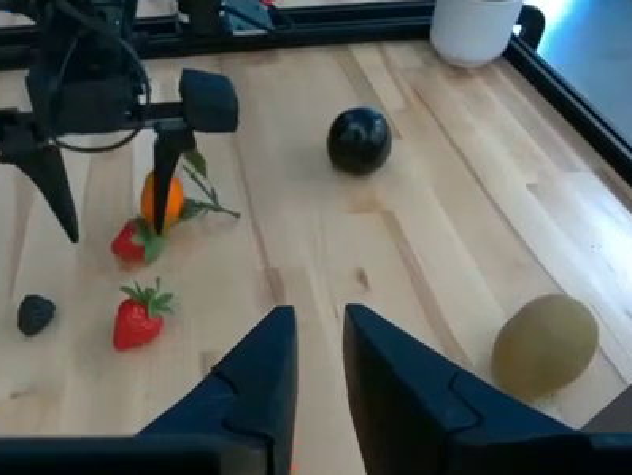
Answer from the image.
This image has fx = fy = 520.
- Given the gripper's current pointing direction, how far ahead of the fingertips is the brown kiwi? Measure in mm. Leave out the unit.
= 174
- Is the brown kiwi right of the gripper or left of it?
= right
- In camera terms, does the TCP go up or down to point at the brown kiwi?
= down
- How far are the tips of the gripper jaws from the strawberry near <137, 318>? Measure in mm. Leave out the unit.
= 252
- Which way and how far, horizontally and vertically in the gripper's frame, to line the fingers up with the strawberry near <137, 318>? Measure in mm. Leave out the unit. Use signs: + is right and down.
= (-104, 108)
